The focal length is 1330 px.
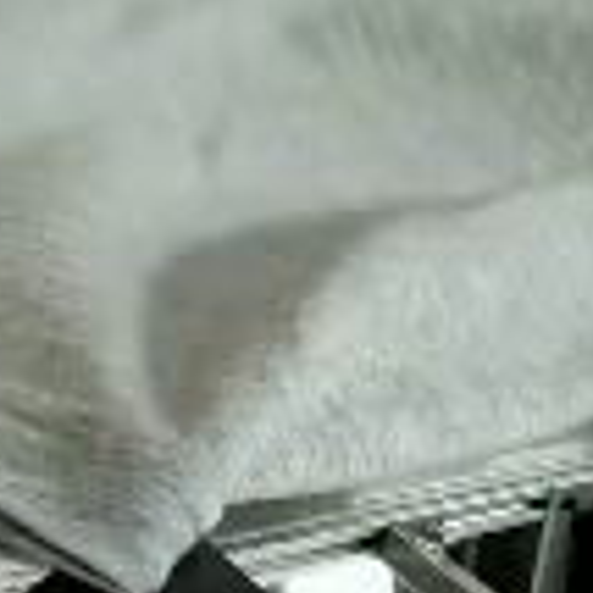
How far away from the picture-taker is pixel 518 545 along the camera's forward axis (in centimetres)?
68.4

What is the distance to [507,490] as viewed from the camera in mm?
666

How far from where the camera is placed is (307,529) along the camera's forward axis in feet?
1.879

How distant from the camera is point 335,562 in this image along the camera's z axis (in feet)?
1.932

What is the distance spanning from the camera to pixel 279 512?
568 mm

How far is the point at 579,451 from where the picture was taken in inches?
27.95

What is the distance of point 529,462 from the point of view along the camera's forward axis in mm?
683

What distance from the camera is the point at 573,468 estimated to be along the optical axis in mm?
700

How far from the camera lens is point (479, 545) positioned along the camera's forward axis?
663 millimetres
